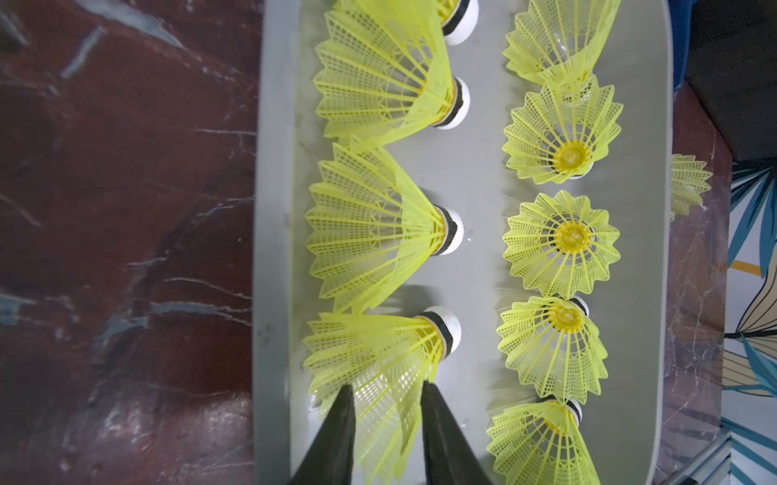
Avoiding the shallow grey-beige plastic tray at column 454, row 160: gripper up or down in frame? down
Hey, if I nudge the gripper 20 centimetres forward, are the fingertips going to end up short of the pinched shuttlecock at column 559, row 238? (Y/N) N.
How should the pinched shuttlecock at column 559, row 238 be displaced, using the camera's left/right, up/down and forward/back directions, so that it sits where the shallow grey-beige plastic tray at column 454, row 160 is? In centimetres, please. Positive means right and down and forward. [-9.2, -4.6, -4.0]
